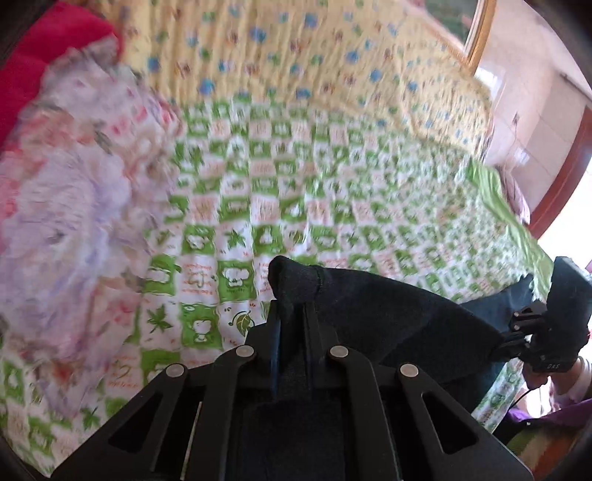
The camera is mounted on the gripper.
How far apart, point to point, are the green-and-white checked sheet @ (296, 192) and point (115, 238)? Tell me briefly.
Around 24.9 centimeters, point to point.

Depth estimate for the green-and-white checked sheet @ (296, 192), please. Tell me briefly.
Around 32.5 centimeters.

How far is point (461, 172) beyond point (354, 155) as seen from the camera? Tell me briefly.
Roughly 14.6 centimeters farther from the camera.

Give me the depth of point (219, 106). Tell me briefly.
Roughly 34.5 centimeters.

What distance separates point (147, 215) from the camera? Answer in a sentence.
The camera is 23.0 centimeters from point (147, 215).

How far back from point (115, 238) is point (394, 157) along the optical axis? Answer in a sentence.
Point (394, 157) sits 26.4 centimeters further back.

Report the point-to-point distance between point (219, 106) and point (394, 157). Tell me briefly.
approx 39.2 centimeters

Depth of point (112, 200) from the viewer? Tell me briefly.
19.7 centimeters from the camera.

